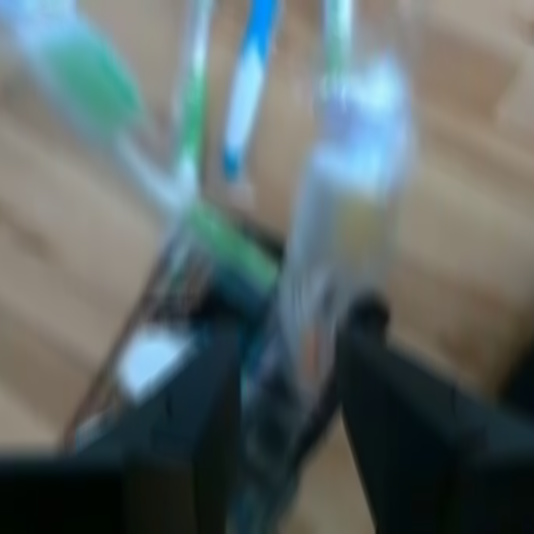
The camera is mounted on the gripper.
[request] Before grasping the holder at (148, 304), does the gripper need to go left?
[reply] yes
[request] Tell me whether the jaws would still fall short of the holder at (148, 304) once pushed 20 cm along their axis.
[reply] no
